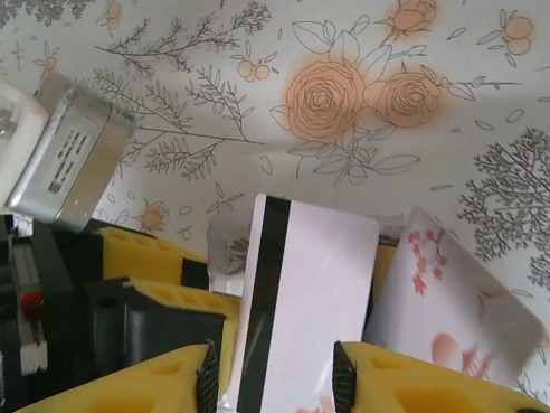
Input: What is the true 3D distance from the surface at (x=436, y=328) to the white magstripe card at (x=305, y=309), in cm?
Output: That's roughly 4.4 cm.
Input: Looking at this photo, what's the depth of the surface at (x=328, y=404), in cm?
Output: The camera is 14.1 cm from the surface at (x=328, y=404).
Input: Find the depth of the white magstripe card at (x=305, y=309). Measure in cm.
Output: It's about 15.0 cm away.
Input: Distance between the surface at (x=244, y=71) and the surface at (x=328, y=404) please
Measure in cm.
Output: Approximately 16.9 cm.
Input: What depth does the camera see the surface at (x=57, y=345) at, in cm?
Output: Its depth is about 13.7 cm.
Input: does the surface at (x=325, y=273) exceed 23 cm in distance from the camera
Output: no
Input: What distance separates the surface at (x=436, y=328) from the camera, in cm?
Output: Looks like 12.2 cm.
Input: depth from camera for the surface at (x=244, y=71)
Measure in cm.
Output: The camera is 23.5 cm from the surface at (x=244, y=71).
